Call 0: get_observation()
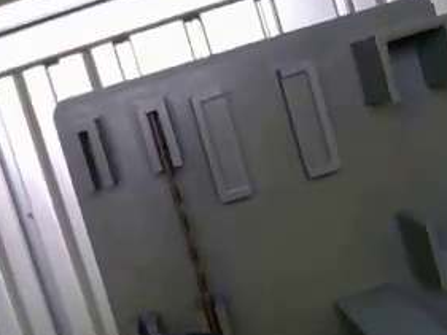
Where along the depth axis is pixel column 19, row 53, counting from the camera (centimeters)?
roughly 32.8 cm

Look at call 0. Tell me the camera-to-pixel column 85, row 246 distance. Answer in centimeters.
roughly 33.9 cm

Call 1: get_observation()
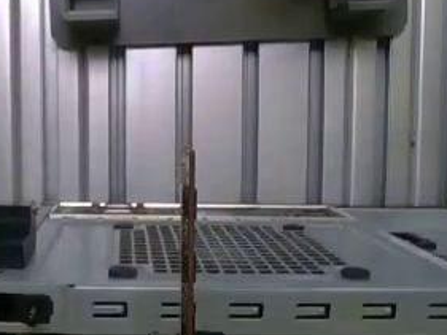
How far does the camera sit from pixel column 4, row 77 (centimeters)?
roughly 35.0 cm

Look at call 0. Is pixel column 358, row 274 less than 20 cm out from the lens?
nope

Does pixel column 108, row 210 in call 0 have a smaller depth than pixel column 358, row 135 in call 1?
yep

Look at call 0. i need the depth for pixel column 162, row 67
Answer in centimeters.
roughly 33.6 cm

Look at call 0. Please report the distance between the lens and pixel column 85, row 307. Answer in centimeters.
roughly 34.2 cm

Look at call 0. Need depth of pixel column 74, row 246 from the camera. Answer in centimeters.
roughly 33.9 cm

